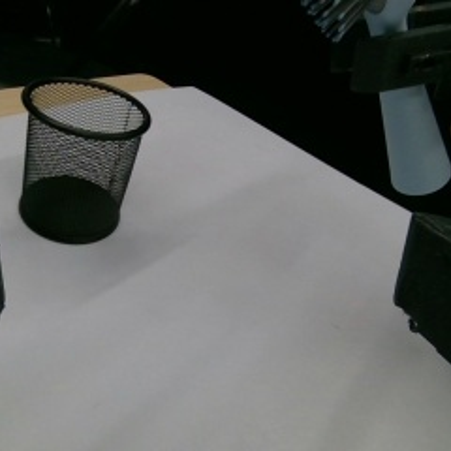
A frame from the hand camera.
Query: Which is the more faraway one, the brush handle located at column 419, row 168 or the cup? Tell me briefly.
Result: Farther: the cup
Query: teleop here, will the cup fit between the pads at 0.1 m open? (yes/no)
Result: yes
Query: The cup length (m)? A rough figure will do. Answer in a sentence.
Result: That's around 0.13 m.
Query: Report the point-to-point distance between the cup located at column 62, row 147 and the brush handle located at column 419, row 168. Report lengths in m. A rough figure will do. Tell me briefly.
Result: Around 0.21 m.
